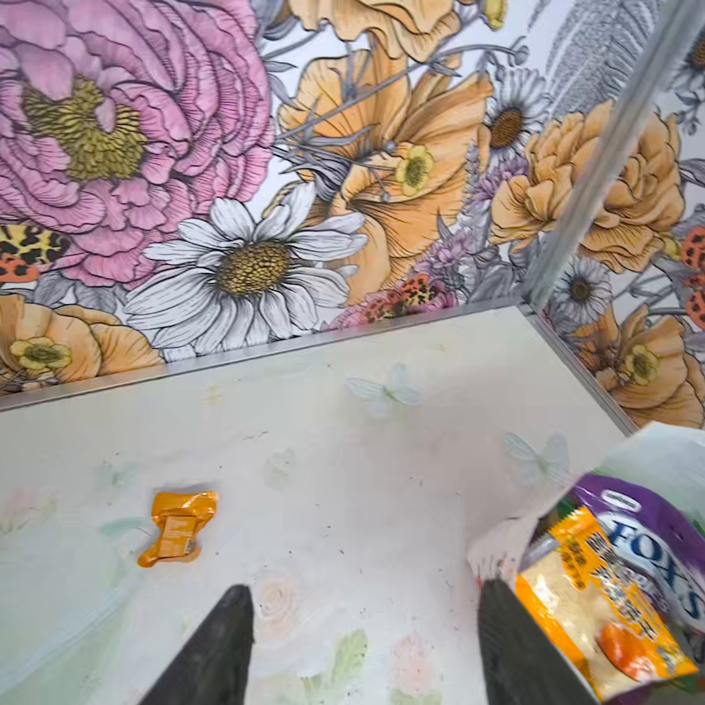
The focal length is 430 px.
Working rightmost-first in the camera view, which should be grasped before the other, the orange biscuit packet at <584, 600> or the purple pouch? The purple pouch
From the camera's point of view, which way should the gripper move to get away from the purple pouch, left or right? Left
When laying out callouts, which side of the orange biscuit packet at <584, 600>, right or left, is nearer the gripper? Left
